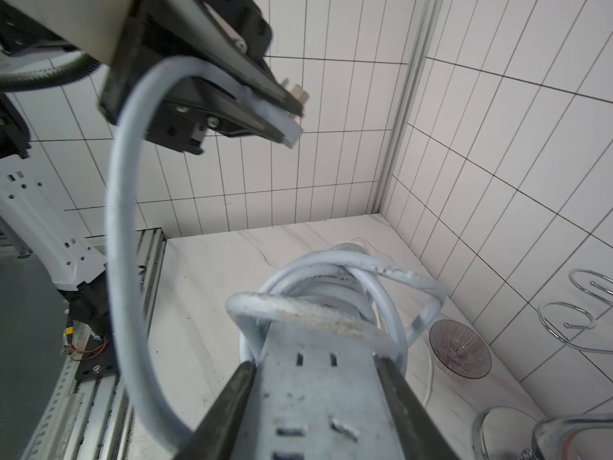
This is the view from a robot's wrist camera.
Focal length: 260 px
Would you say the power strip located at (317, 402) is behind the surface at (28, 347), depth-wise, from the camera's view?
Answer: Nope.
If you stretched a string from the surface at (479, 218) straight to the power strip located at (317, 402), how long would it be?
Answer: 631mm.
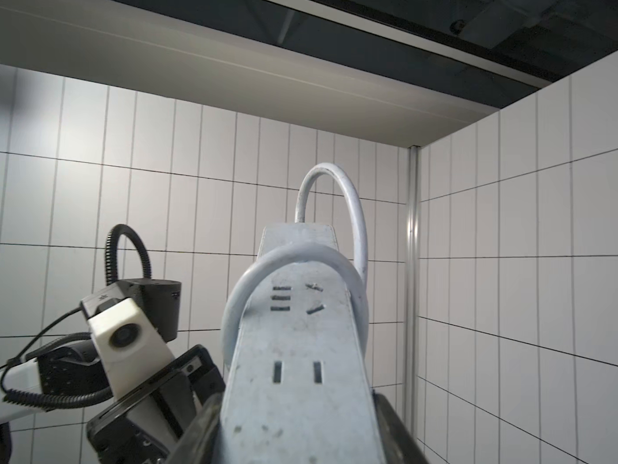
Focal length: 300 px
Would you say the surface at (205, 44) is behind the pale blue-grey power strip located at (298, 381), depth-wise, from the camera's view?
Answer: Yep.
If you stretched a string from the pale blue-grey power strip located at (298, 381) straight to the surface at (509, 7), how long would it be?
Answer: 2872mm.
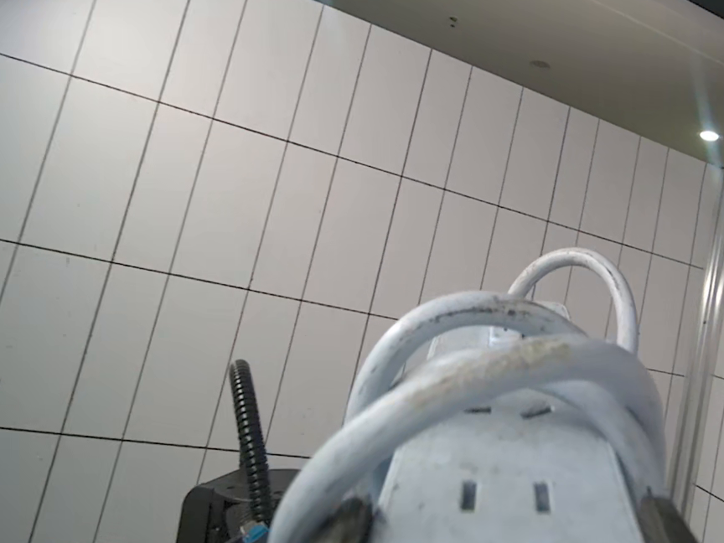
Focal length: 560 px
If you stretched a string from the surface at (203, 311) straight to the surface at (449, 96), how long would it be?
Answer: 384mm.
